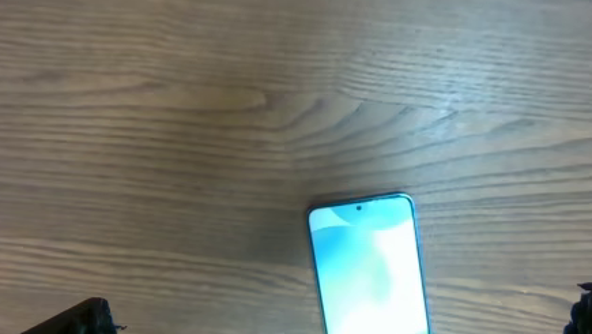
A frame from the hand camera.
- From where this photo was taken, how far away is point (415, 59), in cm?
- 29.9cm
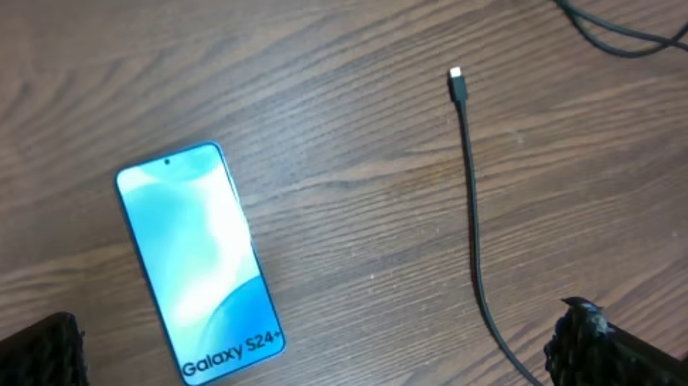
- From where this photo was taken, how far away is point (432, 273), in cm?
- 37.0cm
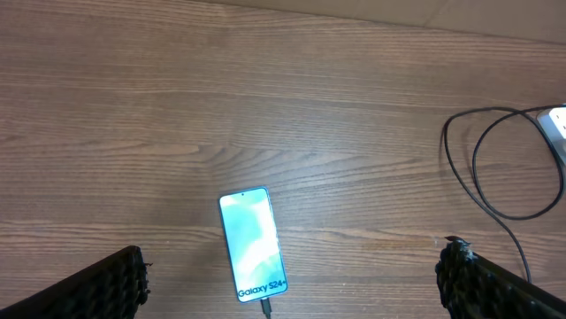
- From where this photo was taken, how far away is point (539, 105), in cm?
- 55.1cm
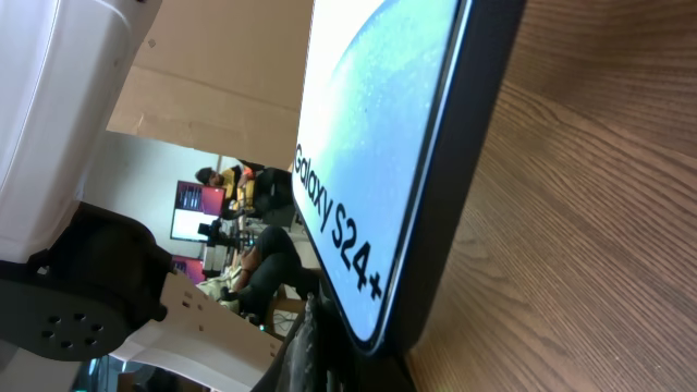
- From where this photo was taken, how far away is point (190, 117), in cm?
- 79.6cm
